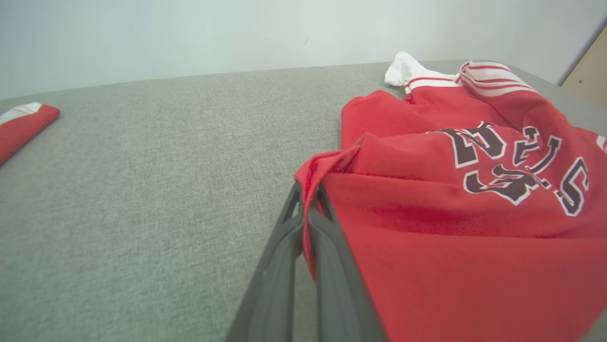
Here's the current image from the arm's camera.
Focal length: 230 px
> Need the closer of the red garment at <451, 190> and the spot at pixel <365, 117> to the camera.
red garment at <451, 190>
> Give me the depth of the spot at pixel <492, 21>. (Unit: centimeters) Digits only.
62.8
> What distance is the spot at pixel <515, 100> from the camera at? (Unit: centimeters) Digits only.
23.3
> Compute the norm of the vector from the red garment at <451, 190> to the spot at pixel <415, 112>. (Unit: centimeters) Digits only.
9.9
